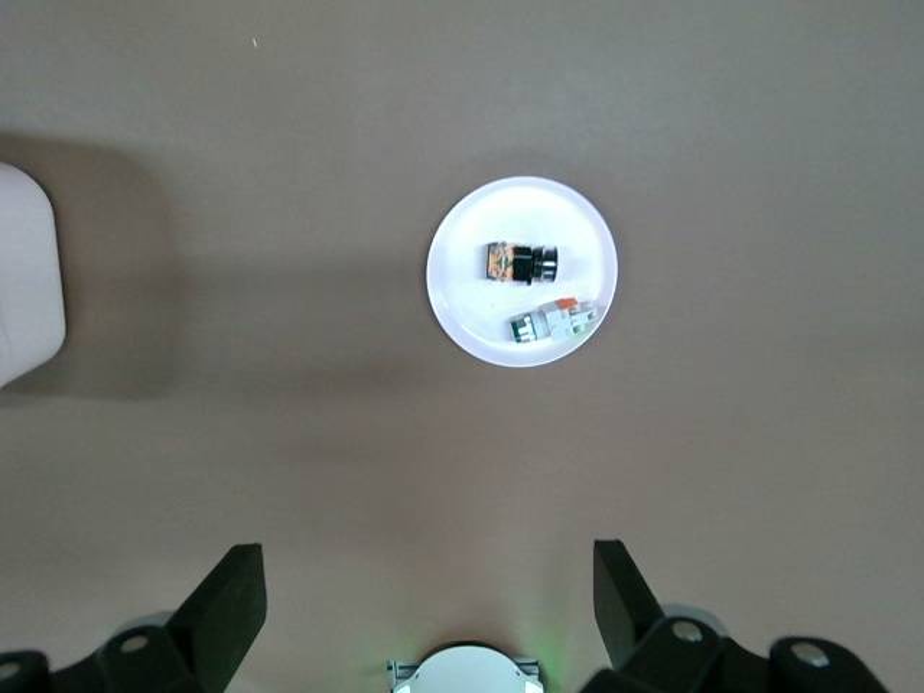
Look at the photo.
Operator: The white plate: how wide (meters)? A rough figure will do. Leave out the unit.
Robot: 0.18
Operator: Work out how far the white plate is from the camera's viewpoint. Use meters. A rough figure will do. Leave out the unit.
Robot: 0.53
